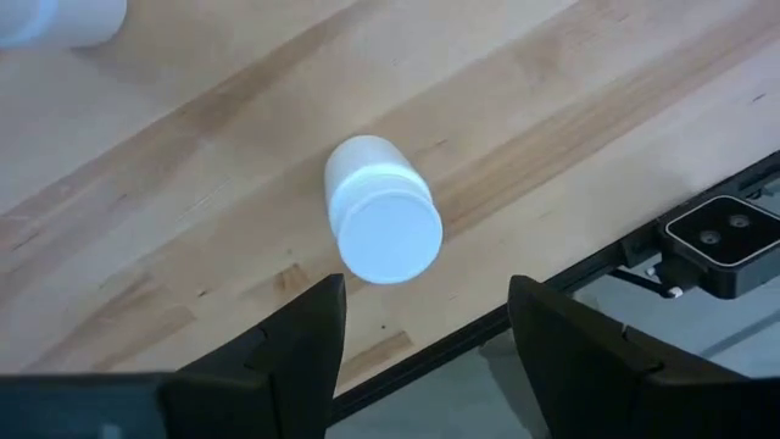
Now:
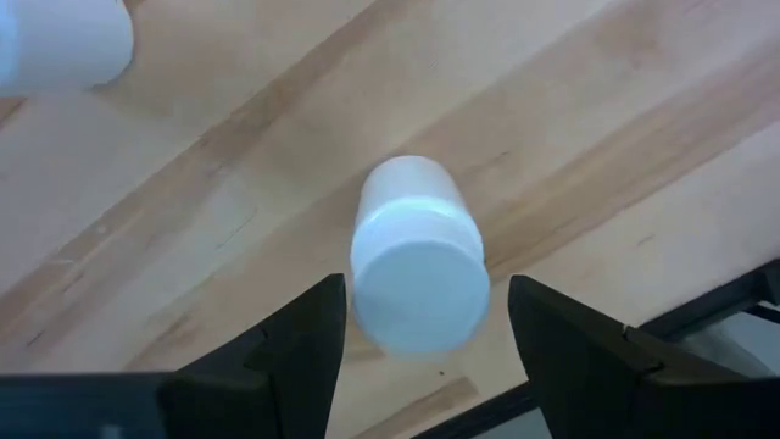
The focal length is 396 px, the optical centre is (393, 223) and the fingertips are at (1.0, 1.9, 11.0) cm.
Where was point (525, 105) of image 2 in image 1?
[462, 103]
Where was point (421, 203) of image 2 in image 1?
[389, 168]
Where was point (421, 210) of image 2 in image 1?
[390, 174]
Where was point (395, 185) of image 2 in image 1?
[363, 156]
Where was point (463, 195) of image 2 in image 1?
[416, 169]
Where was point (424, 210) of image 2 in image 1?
[393, 174]
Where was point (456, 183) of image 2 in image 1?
[408, 160]
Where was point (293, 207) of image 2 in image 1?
[263, 175]
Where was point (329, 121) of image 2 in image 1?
[301, 101]
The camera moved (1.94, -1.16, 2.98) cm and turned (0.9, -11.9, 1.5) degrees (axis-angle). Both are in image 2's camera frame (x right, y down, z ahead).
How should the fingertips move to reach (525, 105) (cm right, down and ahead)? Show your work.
In image 1: (462, 103)
Lens distortion: small
Without the rotation = (462, 103) rotated by (-0.9, 11.9, -1.5) degrees = (547, 100)
Parallax in x = 547 − 525 = 22 px
Pixels from centre = 547 − 393 = 154 px
Depth = (focal length × move right − pixels from centre × move ahead) ÷ parallax = (396 × 1.94 − 154 × 2.98) ÷ 22 = (768.24 − 458.92) ÷ 22 = 309.32 ÷ 22 = 14.1 cm
Right of the camera = (x − centre x) × depth ÷ focal length = (525 − 393) × 14.1 ÷ 396 = 4.7 cm
Down from the camera = (y − centre y) × depth ÷ focal length = (105 − 223) × 14.1 ÷ 396 = -4.2 cm
Offset = (right, down, depth) − fingertips = (4.7, -4.2, 14.1) − (1.0, 1.9, 11.0) = (3.7, -6.1, 3.1) cm
Between the fingers? no
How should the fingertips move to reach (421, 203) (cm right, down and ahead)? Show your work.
In image 1: (389, 168)
Lens distortion: small
Without the rotation = (389, 168) rotated by (-0.9, 11.9, -1.5) degrees = (471, 172)
Parallax in x = 471 − 421 = 50 px
Pixels from centre = 471 − 393 = 78 px
Depth = (focal length × move right − pixels from centre × move ahead) ÷ parallax = (396 × 1.94 − 78 × 2.98) ÷ 50 = (768.24 − 232.44) ÷ 50 = 535.8 ÷ 50 = 10.7 cm
Right of the camera = (x − centre x) × depth ÷ focal length = (421 − 393) × 10.7 ÷ 396 = 0.8 cm
Down from the camera = (y − centre y) × depth ÷ focal length = (203 − 223) × 10.7 ÷ 396 = -0.5 cm
Offset = (right, down, depth) − fingertips = (0.8, -0.5, 10.7) − (1.0, 1.9, 11.0) = (-0.2, -2.4, -0.3) cm
Between the fingers? no
